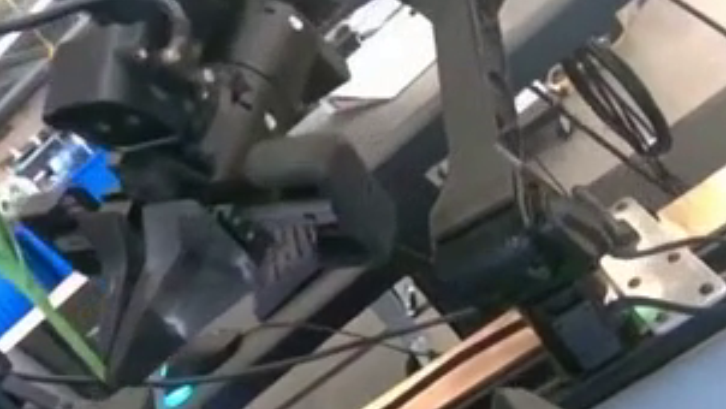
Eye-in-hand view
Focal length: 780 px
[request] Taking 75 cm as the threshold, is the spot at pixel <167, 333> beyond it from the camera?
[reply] nope
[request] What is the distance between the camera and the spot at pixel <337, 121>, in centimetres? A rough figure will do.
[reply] 112 cm
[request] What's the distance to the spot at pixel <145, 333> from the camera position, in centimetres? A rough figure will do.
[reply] 30 cm
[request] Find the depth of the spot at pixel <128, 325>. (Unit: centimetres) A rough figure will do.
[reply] 30 cm
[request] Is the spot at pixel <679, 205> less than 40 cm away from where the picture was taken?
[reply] nope
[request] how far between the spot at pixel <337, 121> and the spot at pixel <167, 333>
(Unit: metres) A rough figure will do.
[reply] 0.83 m
